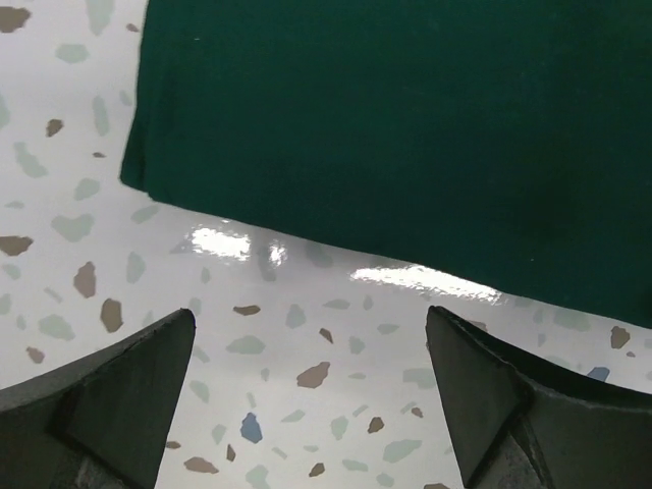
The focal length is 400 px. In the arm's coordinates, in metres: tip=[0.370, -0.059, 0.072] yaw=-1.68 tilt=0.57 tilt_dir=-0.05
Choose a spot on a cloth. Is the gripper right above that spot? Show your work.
Cloth: at (465, 138)
Spot straight below the gripper: (319, 265)
Gap right in the image ≈ 0.066 m
Gap up in the image ≈ 0.065 m
Image right, in the arm's axes = (cos(yaw), sin(yaw)) = (cos(-1.68), sin(-1.68)) = (-0.109, -0.994)
Image up, in the arm's axes = (-sin(yaw), cos(yaw)) = (0.994, -0.109)
Move = gap right × image right + gap up × image up = 0.066 × (-0.109, -0.994) + 0.065 × (0.994, -0.109) = (0.057, -0.073) m
Goal = tip + move = (0.370, -0.059) + (0.057, -0.073) = (0.427, -0.132) m
Distance to move = √(0.057² + (-0.073)²) = 0.093 m
Lined up (within 0.02 m)? 0.093 ≥ 0.02, so no
